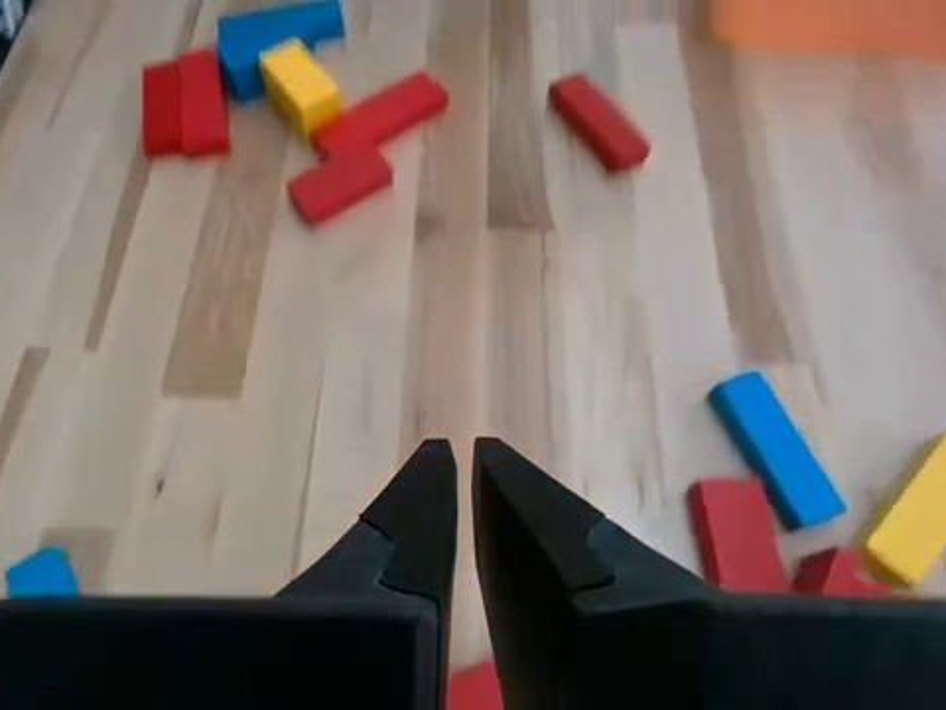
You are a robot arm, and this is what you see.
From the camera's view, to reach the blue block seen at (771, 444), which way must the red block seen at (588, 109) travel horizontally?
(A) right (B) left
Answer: A
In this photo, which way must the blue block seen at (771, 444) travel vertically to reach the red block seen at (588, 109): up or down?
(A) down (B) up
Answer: B
